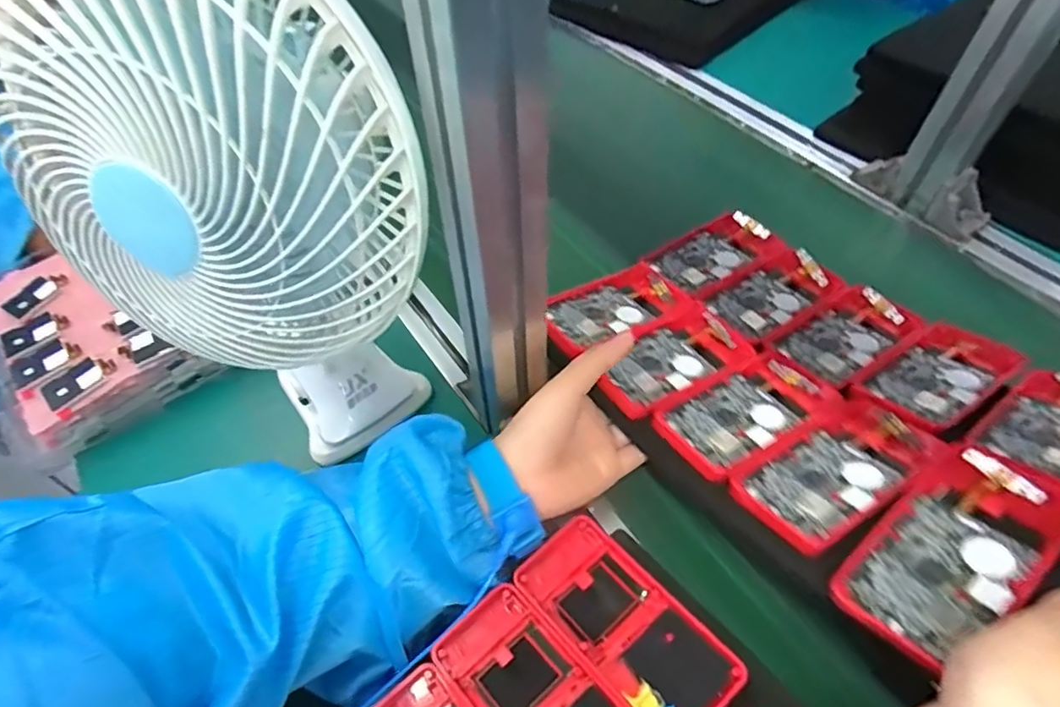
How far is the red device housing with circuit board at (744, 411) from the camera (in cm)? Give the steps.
Endpoints: (651, 425), (836, 394)
Physical span ≈ 12.7 cm
Span in the image = √((836 - 651)² + (425 - 394)²) = 188 px
Focal length ≈ 580 px
Depth = focal length · physical span / span in the image = 580 · 12.7 / 188 = 39.2 cm
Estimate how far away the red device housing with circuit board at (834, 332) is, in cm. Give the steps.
Endpoints: (765, 348), (922, 321)
Physical span ≈ 12.1 cm
Span in the image = √((922 - 765)² + (348 - 321)²) = 159 px
Depth = focal length · physical span / span in the image = 580 · 12.1 / 159 = 44.1 cm
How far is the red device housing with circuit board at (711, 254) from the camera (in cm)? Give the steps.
Endpoints: (641, 260), (782, 241)
Physical span ≈ 12.3 cm
Span in the image = √((782 - 641)² + (260 - 241)²) = 142 px
Depth = focal length · physical span / span in the image = 580 · 12.3 / 142 = 50.2 cm
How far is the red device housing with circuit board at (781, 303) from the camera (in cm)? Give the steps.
Endpoints: (726, 326), (816, 261)
Physical span ≈ 9.0 cm
Span in the image = √((816 - 726)² + (326 - 261)²) = 111 px
Depth = focal length · physical span / span in the image = 580 · 9.0 / 111 = 47.0 cm
